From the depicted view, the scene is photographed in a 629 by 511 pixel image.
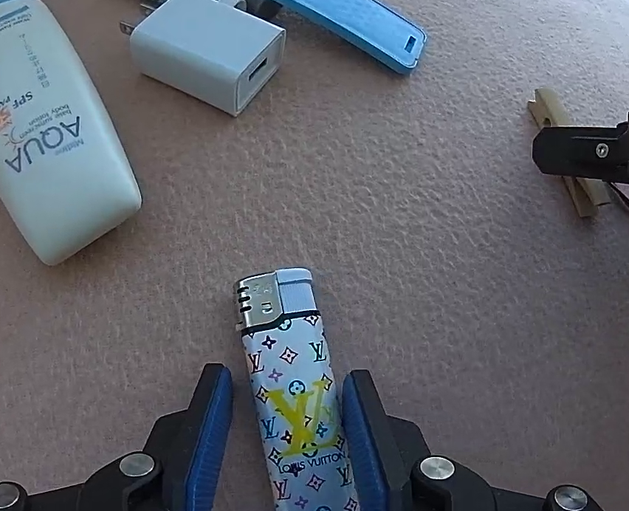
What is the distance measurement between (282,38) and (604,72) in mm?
193

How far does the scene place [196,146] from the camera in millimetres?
150

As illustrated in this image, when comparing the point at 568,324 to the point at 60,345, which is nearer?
the point at 60,345

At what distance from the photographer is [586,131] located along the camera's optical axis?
0.454 feet

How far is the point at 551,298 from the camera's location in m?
0.151

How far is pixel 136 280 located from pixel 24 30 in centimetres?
10.6

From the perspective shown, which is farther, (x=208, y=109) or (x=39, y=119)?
(x=208, y=109)

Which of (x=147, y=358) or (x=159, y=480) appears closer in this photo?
(x=159, y=480)

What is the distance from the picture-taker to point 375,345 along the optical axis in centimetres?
13.5

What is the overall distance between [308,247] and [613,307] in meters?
0.126

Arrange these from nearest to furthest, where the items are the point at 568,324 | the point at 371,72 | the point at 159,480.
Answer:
the point at 159,480 < the point at 568,324 < the point at 371,72

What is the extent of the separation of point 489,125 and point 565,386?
10.8cm

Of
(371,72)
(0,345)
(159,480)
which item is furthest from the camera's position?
(371,72)

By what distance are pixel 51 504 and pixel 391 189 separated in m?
0.137

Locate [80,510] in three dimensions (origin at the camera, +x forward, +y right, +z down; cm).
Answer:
(6.0, -3.9, 4.3)

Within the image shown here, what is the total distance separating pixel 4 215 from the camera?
0.130 metres

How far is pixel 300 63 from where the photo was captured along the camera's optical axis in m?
0.171

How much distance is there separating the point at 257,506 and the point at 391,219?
10.0 centimetres

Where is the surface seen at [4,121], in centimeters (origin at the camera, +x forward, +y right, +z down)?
(11.6, -9.9, -4.4)

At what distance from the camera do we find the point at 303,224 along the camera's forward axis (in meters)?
0.146

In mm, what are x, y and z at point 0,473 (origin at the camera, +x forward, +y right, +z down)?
(102, -94, 66)

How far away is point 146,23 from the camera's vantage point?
0.459ft

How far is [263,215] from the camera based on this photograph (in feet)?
0.475
